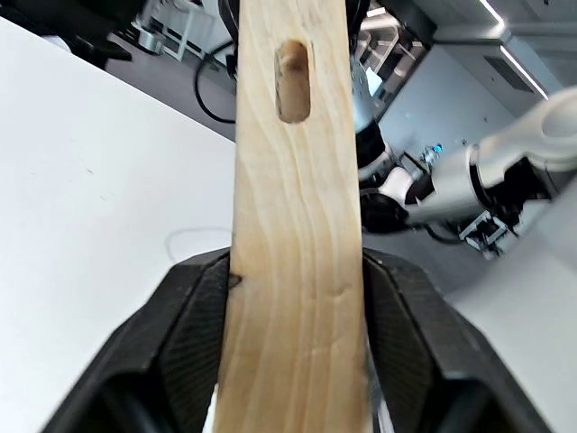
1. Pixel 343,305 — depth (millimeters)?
81 mm
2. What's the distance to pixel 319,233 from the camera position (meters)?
0.086 m
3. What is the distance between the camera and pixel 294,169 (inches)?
3.5 in
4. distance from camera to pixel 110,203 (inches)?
11.7 in
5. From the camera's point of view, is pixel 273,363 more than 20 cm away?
no
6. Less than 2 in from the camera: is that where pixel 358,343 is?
no
